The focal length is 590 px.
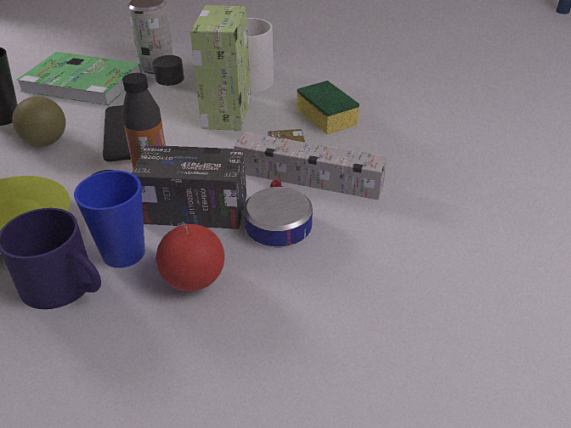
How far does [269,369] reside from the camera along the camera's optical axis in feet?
1.904

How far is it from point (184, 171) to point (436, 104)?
1.582 ft

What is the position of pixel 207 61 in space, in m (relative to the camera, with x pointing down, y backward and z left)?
(-0.222, -0.856, 0.113)

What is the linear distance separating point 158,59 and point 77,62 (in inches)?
6.01

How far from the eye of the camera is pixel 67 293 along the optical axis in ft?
2.101

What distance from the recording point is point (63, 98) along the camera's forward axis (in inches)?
39.80

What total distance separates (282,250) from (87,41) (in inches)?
29.26

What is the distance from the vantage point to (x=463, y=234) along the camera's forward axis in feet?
2.401

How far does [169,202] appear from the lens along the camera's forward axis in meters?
0.725

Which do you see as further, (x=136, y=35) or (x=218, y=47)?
(x=136, y=35)

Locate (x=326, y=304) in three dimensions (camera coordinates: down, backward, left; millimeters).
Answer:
(99, -645, -45)

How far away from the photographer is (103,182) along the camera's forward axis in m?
0.679

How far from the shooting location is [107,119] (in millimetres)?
941

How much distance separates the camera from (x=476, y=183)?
32.02 inches

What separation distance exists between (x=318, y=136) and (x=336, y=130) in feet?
0.105
